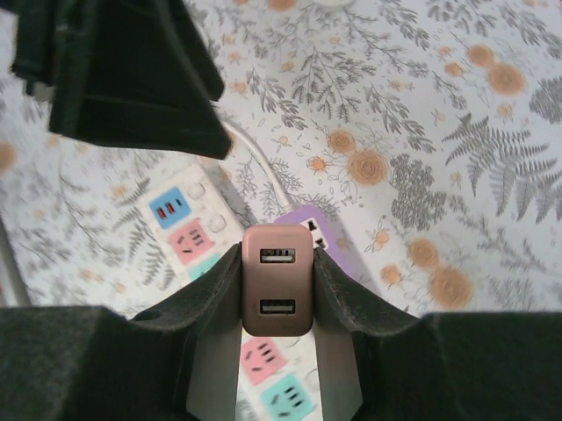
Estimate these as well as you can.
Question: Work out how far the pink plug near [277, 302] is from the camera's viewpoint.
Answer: 12.2 centimeters

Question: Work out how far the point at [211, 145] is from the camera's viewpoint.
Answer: 19.1 centimeters

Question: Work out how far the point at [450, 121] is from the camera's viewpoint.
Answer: 38.4 centimeters

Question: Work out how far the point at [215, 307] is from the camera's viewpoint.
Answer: 8.2 centimeters

